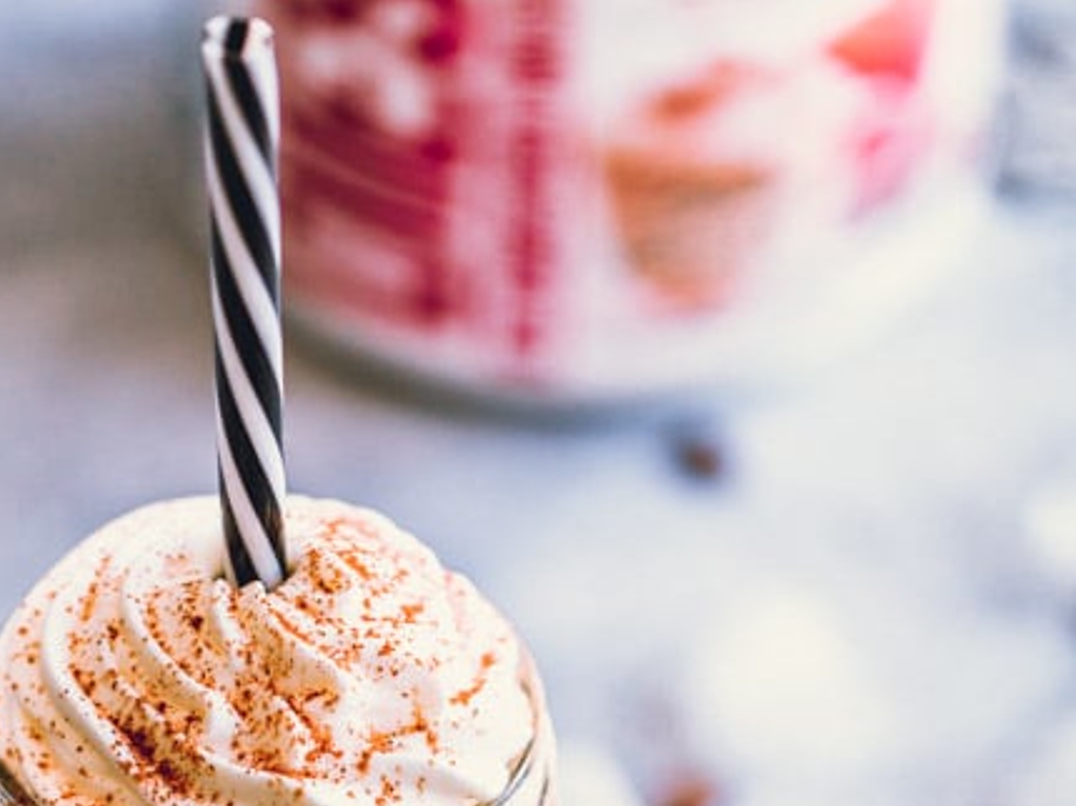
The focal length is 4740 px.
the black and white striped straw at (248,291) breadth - 0.7 centimetres.
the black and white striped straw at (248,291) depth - 52.0 centimetres.
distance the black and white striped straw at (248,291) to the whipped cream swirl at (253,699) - 4.5 centimetres.
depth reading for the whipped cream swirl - 52.9 centimetres.
